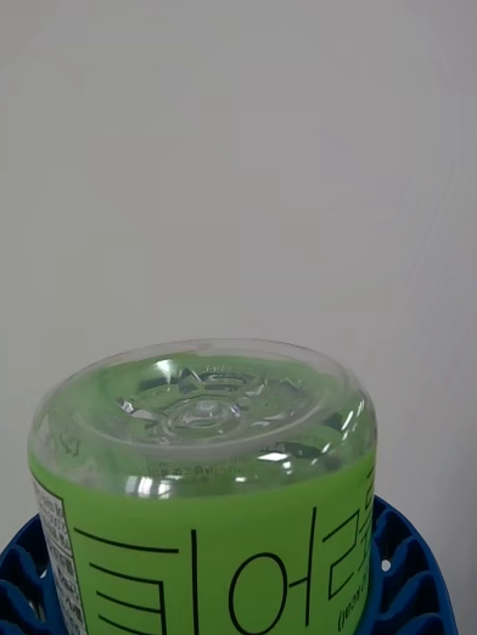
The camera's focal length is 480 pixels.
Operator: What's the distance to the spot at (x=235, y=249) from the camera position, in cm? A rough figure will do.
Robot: 32 cm, roughly.
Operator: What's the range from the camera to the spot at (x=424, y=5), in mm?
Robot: About 414 mm.
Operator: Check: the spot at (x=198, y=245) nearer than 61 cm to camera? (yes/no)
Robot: Yes.
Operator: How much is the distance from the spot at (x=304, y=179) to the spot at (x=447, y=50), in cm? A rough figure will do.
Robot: The distance is about 21 cm.
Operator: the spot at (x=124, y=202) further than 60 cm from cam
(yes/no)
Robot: No.
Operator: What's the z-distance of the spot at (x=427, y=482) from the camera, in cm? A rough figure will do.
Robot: I'd estimate 56 cm.
